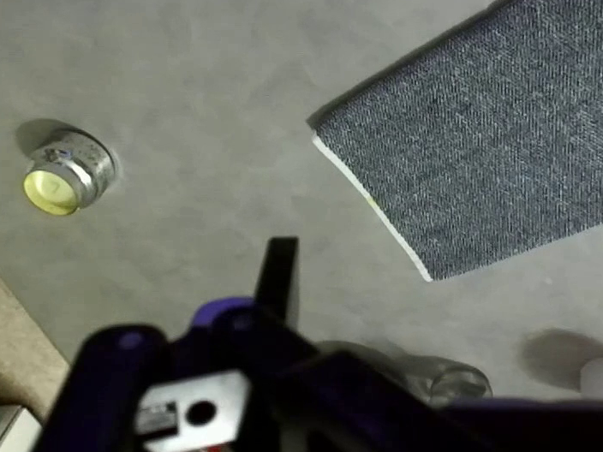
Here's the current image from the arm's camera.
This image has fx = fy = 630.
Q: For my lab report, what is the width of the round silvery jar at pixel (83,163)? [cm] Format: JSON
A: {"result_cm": 9.4}
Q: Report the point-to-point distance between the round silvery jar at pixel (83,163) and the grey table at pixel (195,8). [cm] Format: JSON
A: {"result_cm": 19.7}
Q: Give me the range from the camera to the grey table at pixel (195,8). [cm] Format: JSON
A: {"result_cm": 55.8}
